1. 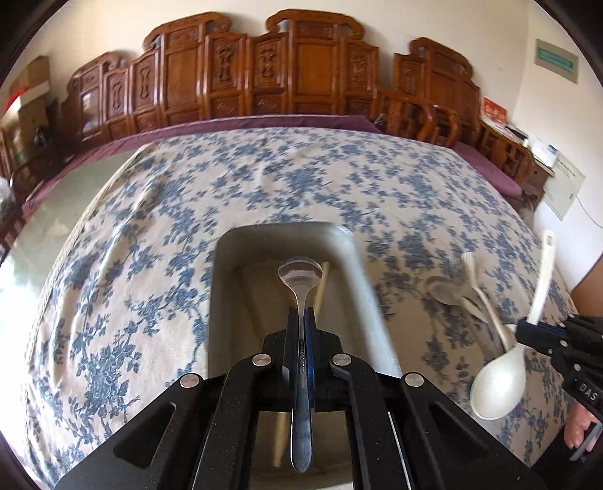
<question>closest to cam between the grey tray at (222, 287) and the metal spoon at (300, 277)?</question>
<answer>the metal spoon</answer>
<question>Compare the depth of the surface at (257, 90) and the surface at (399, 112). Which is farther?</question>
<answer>the surface at (257, 90)</answer>
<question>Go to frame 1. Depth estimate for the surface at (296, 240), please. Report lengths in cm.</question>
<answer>22.8 cm</answer>
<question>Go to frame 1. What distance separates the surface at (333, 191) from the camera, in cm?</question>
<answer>35.1 cm</answer>
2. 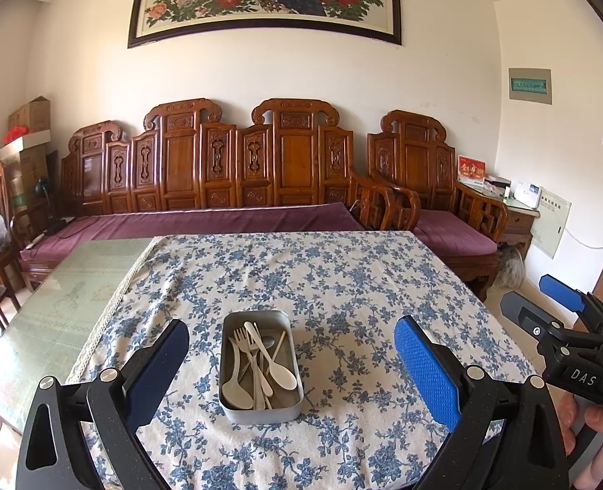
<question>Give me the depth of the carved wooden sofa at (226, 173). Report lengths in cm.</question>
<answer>143.4 cm</answer>
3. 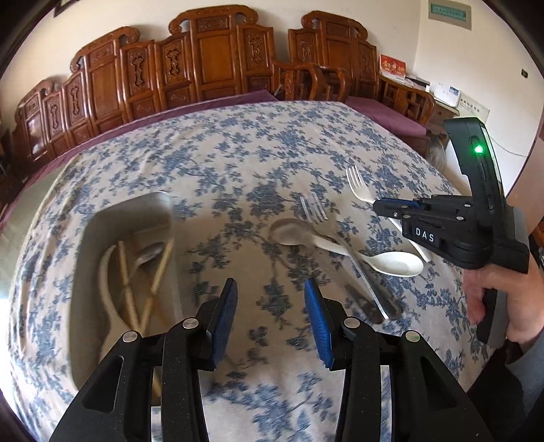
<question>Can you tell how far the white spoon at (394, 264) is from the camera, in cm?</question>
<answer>20.4 cm</answer>
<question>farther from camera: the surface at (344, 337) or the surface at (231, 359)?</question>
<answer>the surface at (231, 359)</answer>
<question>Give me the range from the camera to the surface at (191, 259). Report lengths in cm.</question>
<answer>21.7 cm</answer>
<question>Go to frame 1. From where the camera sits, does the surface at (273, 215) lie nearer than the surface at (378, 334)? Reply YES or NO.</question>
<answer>NO</answer>
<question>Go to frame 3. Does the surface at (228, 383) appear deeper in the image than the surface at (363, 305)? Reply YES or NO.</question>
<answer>NO</answer>
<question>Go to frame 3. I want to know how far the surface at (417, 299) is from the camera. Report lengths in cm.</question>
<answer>18.5 cm</answer>
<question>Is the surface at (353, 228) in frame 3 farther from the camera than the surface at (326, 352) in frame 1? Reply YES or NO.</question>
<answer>YES</answer>
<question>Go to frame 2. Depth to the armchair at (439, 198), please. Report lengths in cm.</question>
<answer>160.7 cm</answer>
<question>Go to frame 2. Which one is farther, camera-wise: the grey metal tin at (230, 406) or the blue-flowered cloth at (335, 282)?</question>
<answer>the blue-flowered cloth</answer>
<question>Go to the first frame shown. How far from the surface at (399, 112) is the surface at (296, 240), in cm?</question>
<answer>93.7 cm</answer>
